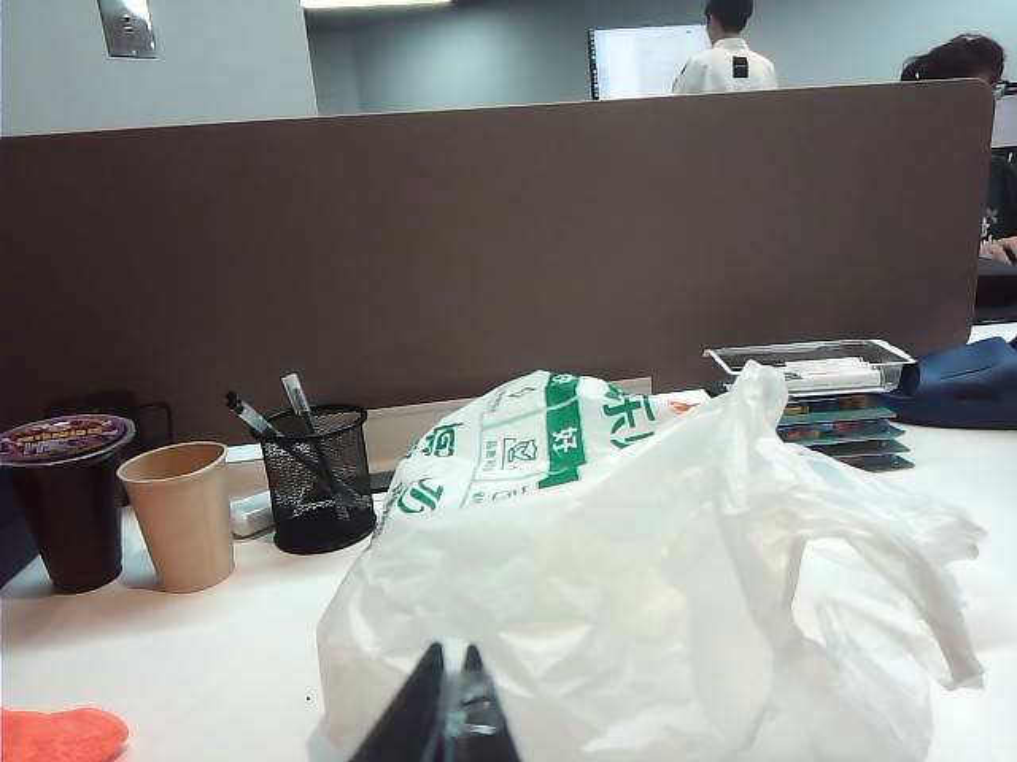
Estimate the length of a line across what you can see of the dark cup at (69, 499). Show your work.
Actual span ≈ 13.3 cm
Endpoints: (69, 415), (69, 594)
Span in the image = 594 - 415 = 179 px
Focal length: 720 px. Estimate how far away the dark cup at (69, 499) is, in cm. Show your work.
Depth = focal length · actual span / span in the image = 720 · 13.3 / 179 = 53.5 cm
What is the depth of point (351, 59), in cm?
522.3
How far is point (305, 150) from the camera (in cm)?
69.3
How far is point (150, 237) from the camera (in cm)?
69.1
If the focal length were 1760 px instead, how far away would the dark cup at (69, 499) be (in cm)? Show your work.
Depth = focal length · actual span / span in the image = 1760 · 13.3 / 179 = 130.8 cm
